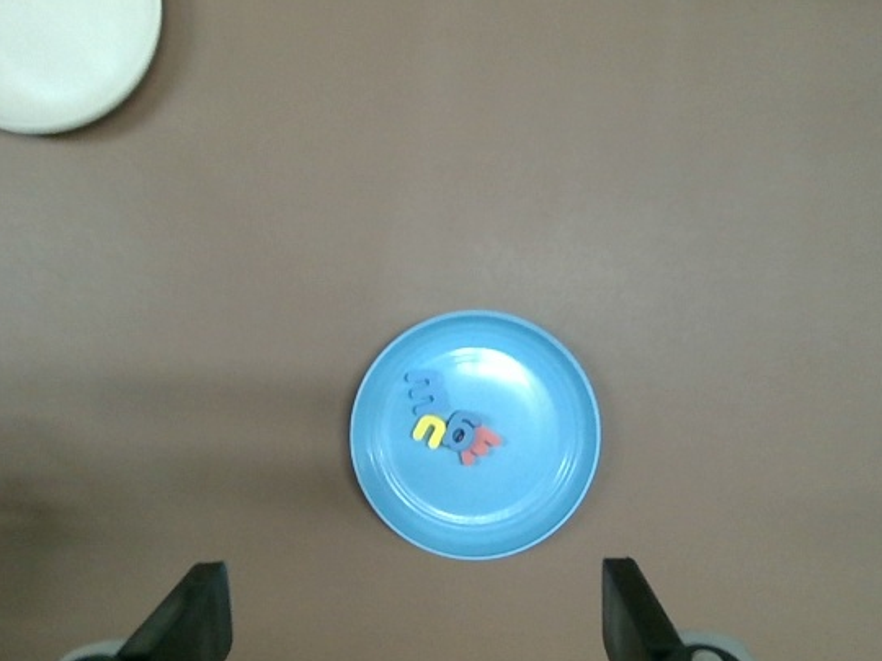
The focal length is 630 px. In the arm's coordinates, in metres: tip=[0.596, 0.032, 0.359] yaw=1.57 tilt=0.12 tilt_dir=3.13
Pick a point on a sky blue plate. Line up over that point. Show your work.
Sky blue plate: pixel (476, 418)
Spot straight below the gripper: (441, 414)
Error right in the image ≈ 0.028 m
Error up in the image ≈ -0.004 m
Image right, in the arm's axes = (cos(yaw), sin(yaw)) = (cos(1.57), sin(1.57)) = (0.001, 1.000)
Image up, in the arm's axes = (-sin(yaw), cos(yaw)) = (-1.000, 0.001)
Move = error right * image right + error up * image up = 0.028 * (0.001, 1.000) + (-0.004) * (-1.000, 0.001) = (0.004, 0.028) m
Goal = tip + move = (0.596, 0.032) + (0.004, 0.028) = (0.600, 0.060) m
Distance to move = sqrt(0.004^2 + 0.028^2) = 0.028 m
Lined up before the move (within 0.02 m)? 0.028 >= 0.02, so no
